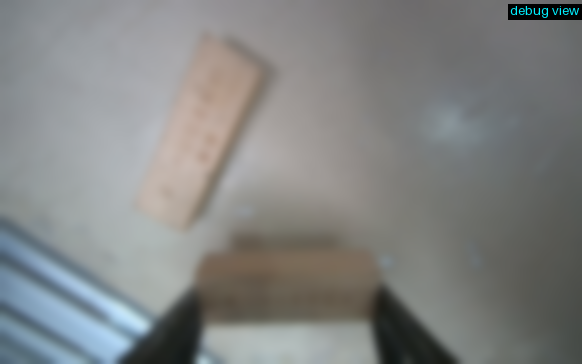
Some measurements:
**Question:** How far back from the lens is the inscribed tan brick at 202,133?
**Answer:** 8.4 cm.

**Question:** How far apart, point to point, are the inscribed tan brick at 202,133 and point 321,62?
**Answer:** 5.9 cm.

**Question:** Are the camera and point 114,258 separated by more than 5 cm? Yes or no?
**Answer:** Yes.

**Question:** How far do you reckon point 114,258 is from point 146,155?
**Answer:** 5.9 cm.

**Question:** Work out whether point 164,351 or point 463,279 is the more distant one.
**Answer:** Point 463,279.

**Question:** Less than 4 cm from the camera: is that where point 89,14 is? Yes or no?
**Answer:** No.

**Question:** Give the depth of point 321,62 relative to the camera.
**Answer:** 9.1 cm.

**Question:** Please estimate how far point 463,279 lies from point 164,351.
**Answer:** 14.7 cm.

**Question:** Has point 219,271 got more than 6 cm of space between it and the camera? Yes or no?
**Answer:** Yes.

